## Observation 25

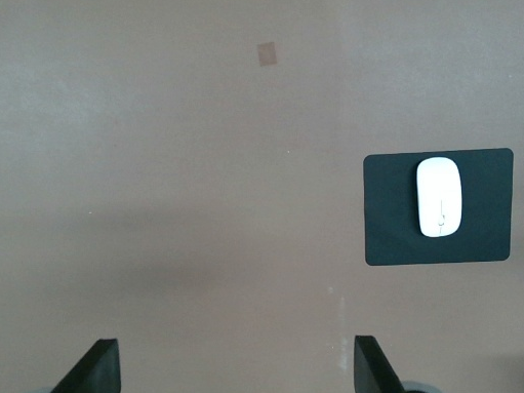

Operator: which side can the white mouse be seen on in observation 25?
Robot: right
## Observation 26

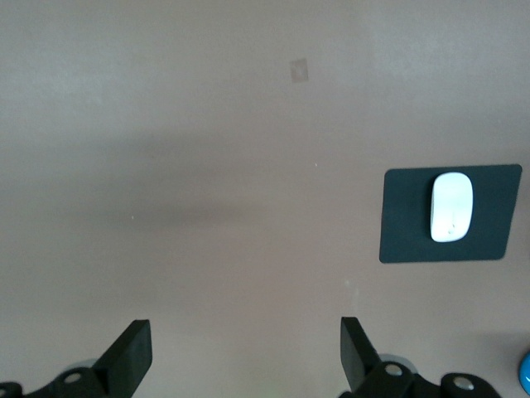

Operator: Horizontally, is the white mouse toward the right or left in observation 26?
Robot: right
